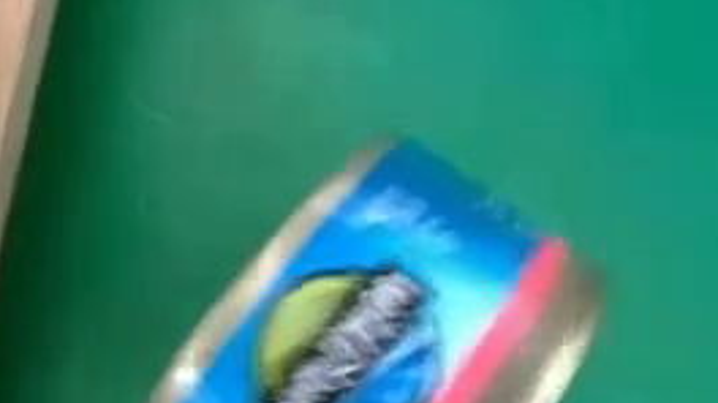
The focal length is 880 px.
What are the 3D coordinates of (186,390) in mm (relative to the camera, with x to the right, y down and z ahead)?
(-25, 27, 125)

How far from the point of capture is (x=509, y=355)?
0.119 meters

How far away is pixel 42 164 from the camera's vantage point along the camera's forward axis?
198 millimetres

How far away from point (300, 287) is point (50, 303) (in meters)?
0.097

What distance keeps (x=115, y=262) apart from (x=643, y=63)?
126mm

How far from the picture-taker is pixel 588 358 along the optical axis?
7.94 inches

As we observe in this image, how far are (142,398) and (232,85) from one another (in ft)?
0.239

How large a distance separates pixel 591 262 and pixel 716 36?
57 mm

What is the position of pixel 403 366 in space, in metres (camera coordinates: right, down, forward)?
(0.006, 0.022, 0.118)

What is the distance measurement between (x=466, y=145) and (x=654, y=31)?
0.048m

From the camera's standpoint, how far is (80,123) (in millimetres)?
199

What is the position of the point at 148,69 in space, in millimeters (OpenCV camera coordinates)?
(-47, -29, 201)

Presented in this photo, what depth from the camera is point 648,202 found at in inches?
8.06

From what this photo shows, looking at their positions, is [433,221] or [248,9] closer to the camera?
[433,221]

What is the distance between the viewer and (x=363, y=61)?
0.666 feet

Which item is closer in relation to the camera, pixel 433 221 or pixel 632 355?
pixel 433 221

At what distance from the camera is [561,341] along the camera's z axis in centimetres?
12.2

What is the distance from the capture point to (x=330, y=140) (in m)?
0.201

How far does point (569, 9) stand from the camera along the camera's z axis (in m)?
0.206

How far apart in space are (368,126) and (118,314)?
7.0cm

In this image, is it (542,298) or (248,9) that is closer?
(542,298)
